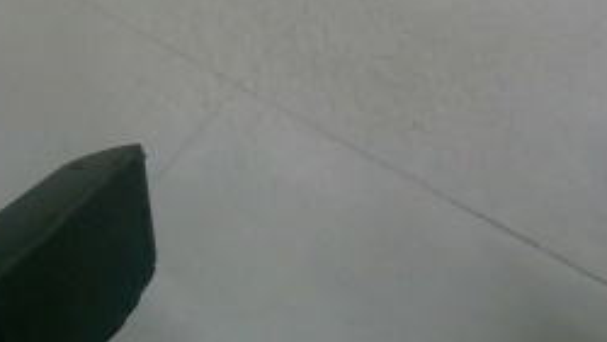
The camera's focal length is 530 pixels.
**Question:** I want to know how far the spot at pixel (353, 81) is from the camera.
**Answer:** By my estimate, the spot at pixel (353, 81) is 16.3 cm from the camera.

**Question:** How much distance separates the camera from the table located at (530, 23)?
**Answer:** The distance between the lens and the table located at (530, 23) is 16.0 cm.

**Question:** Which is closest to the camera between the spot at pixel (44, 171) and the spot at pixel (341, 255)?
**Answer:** Between the spot at pixel (44, 171) and the spot at pixel (341, 255), the one that comes first in depth is the spot at pixel (341, 255).

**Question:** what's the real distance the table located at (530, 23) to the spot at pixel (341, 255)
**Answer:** In the real scene, the table located at (530, 23) and the spot at pixel (341, 255) are separated by 9.6 cm, point to point.

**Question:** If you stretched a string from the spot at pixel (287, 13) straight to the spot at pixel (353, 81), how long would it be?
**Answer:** The real-world distance between the spot at pixel (287, 13) and the spot at pixel (353, 81) is approximately 3.8 cm.

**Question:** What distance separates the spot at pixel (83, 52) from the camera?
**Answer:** From the lens, the spot at pixel (83, 52) is about 19.0 cm away.

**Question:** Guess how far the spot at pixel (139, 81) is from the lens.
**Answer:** Seen from the camera, the spot at pixel (139, 81) lies at a depth of 17.9 cm.

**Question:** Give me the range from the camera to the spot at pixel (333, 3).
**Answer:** The distance from the camera to the spot at pixel (333, 3) comes out to 17.8 cm.

